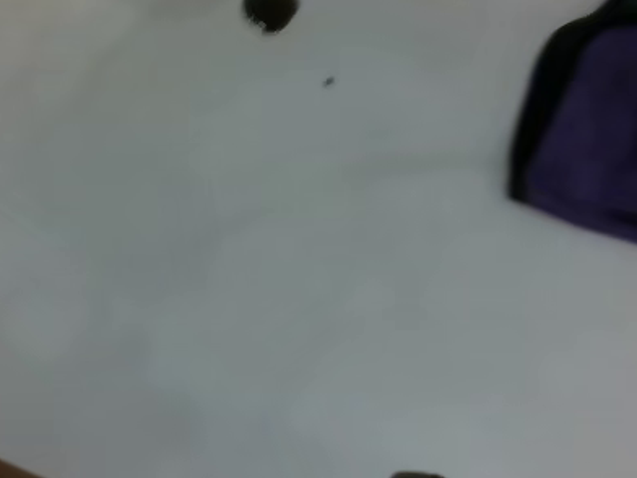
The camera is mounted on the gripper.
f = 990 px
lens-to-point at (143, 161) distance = 517 mm
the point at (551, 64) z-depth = 492 mm
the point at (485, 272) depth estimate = 474 mm
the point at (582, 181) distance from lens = 467 mm
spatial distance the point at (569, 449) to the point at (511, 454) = 25 mm
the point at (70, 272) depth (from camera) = 505 mm
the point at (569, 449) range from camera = 446 mm
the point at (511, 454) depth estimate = 449 mm
